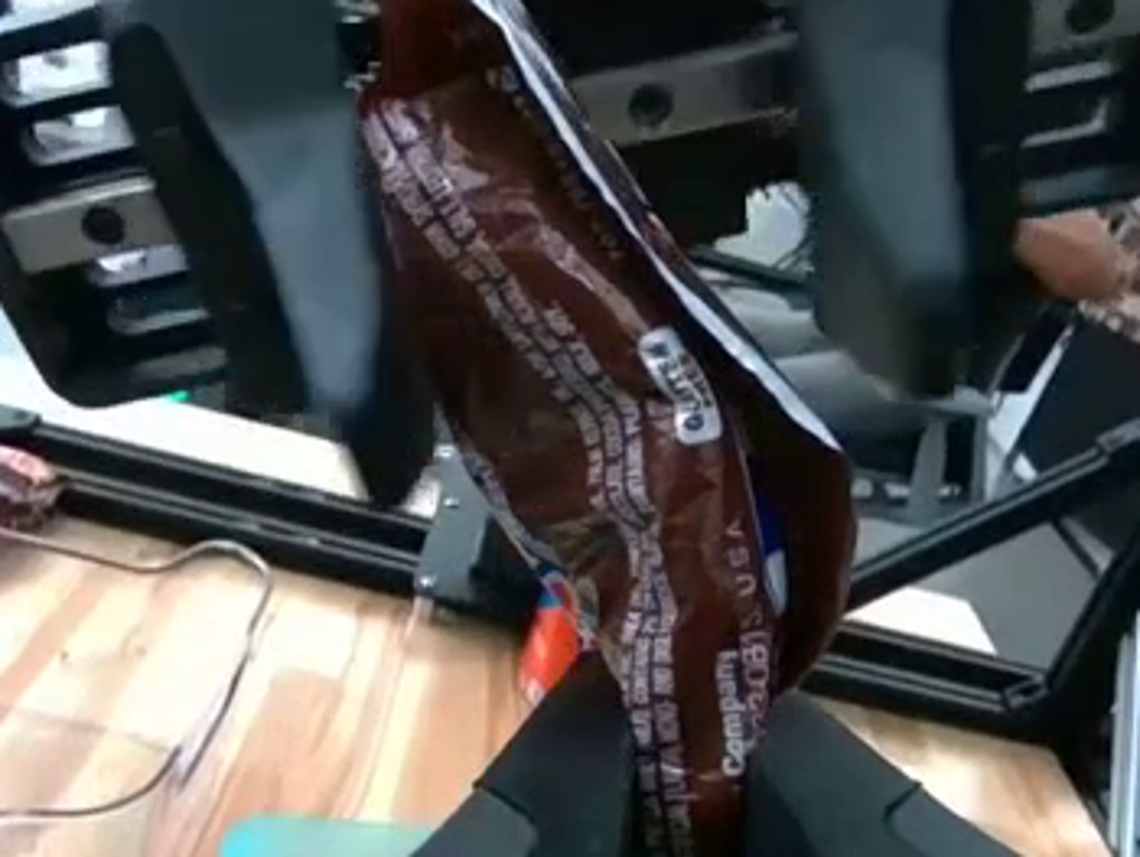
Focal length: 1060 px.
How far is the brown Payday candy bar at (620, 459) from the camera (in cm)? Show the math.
Real size ≈ 2.6 cm
Edge pixels: (498, 504), (795, 397)
Size in the image = sqrt((795 - 498)^2 + (504 - 397)^2) = 316 px
Depth = focal length * real size / size in the image = 1060 * 2.6 / 316 = 8.7 cm
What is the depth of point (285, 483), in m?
0.687
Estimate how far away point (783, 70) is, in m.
0.150
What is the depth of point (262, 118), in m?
0.123
